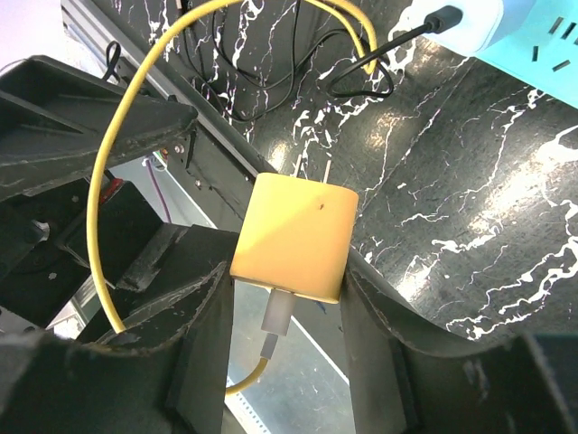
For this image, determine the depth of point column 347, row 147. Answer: 0.322 m.
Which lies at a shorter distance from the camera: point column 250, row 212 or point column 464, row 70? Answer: Point column 250, row 212.
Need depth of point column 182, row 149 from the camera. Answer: 0.510 m.
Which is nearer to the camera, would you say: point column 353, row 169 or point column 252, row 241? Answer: Point column 252, row 241.
